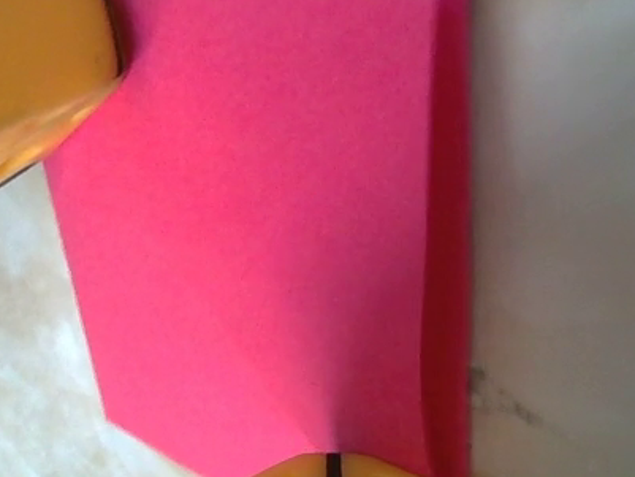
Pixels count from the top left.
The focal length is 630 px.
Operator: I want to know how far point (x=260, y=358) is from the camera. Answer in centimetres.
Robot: 9.6
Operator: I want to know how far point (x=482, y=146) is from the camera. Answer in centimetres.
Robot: 6.7
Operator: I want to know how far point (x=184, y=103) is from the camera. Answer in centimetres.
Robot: 9.1
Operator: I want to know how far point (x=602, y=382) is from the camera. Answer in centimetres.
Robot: 6.7
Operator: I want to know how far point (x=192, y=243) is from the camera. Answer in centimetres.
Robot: 10.0
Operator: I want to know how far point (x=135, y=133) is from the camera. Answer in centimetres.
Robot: 10.1
